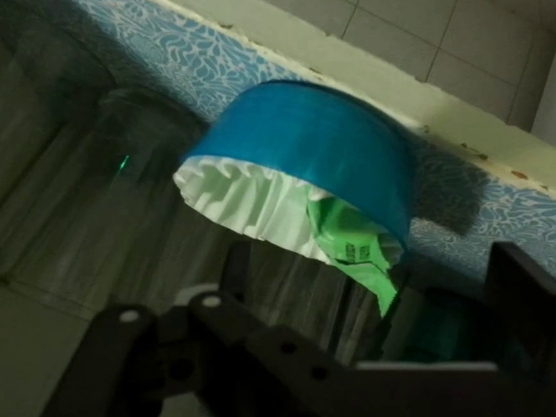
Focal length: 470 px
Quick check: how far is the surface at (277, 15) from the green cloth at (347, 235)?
98 mm.
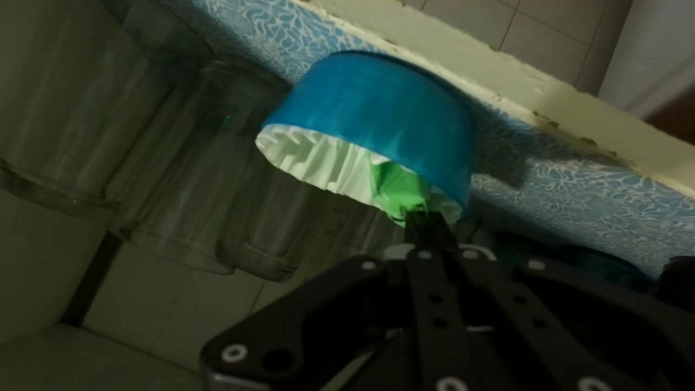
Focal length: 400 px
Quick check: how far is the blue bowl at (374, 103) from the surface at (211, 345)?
112 mm.
